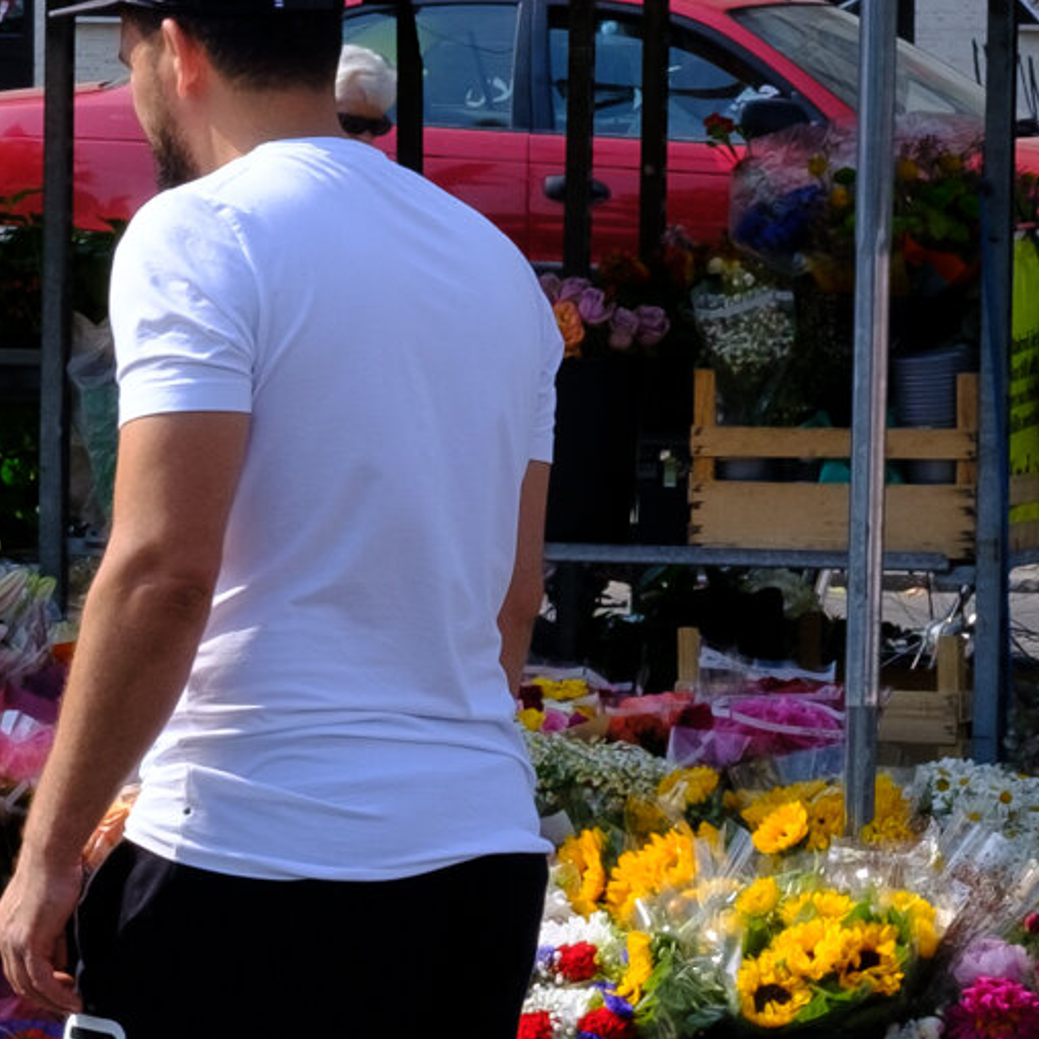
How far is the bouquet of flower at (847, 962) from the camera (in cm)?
1320.3
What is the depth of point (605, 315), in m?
17.30
